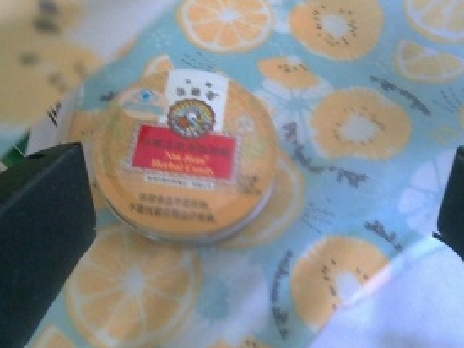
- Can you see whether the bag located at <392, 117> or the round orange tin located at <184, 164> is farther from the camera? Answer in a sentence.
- Of the bag located at <392, 117> and the round orange tin located at <184, 164>, the more distant from the viewpoint is the bag.
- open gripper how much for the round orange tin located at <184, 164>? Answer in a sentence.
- The round orange tin located at <184, 164> is roughly 6.9 centimeters across.
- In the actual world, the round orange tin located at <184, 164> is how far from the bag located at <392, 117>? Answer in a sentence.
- Taking depth into account, the round orange tin located at <184, 164> and the bag located at <392, 117> are 10.1 centimeters apart.
